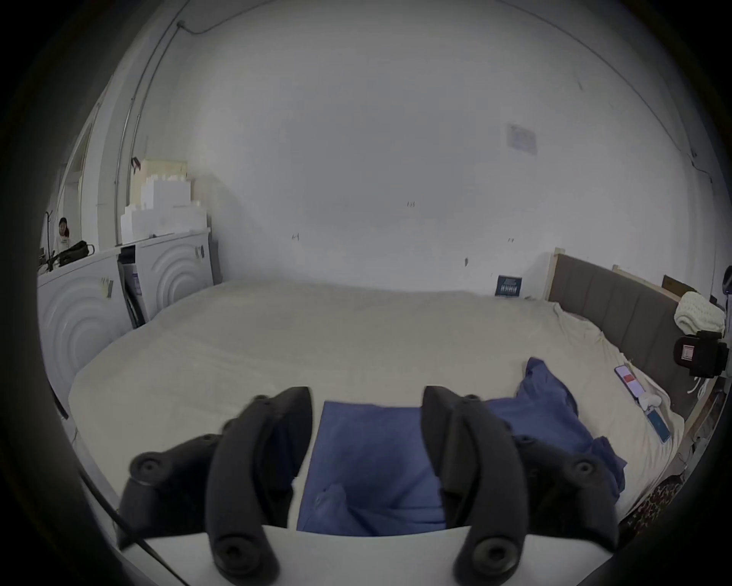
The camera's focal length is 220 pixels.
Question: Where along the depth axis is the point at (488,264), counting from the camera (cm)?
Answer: 110.9cm.

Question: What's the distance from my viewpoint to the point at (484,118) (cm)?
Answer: 83.5cm.

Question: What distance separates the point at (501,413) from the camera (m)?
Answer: 0.358m.

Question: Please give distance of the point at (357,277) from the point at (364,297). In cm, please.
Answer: 23.8cm.

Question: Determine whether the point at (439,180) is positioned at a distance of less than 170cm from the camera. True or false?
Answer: True.

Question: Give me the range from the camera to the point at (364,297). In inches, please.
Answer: 39.6in.

